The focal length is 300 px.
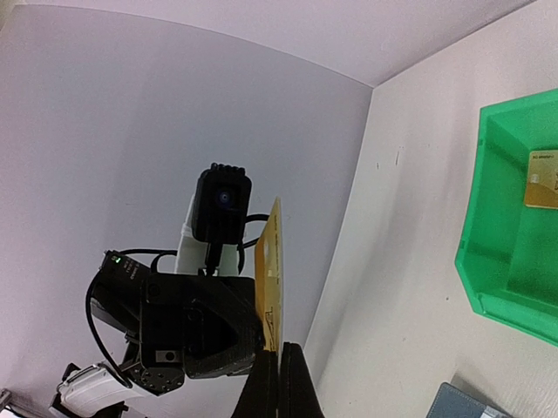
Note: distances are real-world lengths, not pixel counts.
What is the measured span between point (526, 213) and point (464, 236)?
3.37 inches

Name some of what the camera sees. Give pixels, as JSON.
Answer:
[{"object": "binned gold card", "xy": [542, 178]}]

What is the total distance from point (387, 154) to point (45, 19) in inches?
33.26

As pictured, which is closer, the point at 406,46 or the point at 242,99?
the point at 406,46

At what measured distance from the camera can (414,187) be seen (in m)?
0.411

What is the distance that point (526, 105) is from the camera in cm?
16.2

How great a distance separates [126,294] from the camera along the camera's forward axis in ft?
0.754

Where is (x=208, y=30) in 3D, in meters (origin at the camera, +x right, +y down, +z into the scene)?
(-0.139, -0.390, 0.562)

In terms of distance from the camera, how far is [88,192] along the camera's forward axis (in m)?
0.532

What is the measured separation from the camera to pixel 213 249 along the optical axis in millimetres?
206

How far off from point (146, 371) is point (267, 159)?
45.4 centimetres

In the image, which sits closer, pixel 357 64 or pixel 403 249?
pixel 403 249

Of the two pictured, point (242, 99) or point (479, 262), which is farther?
point (242, 99)

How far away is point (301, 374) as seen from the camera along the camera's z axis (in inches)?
2.89

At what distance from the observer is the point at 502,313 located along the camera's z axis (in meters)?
0.187

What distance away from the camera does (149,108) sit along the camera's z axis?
551mm

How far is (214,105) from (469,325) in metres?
0.568

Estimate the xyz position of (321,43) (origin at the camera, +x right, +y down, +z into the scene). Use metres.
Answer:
(0.095, -0.328, 0.524)
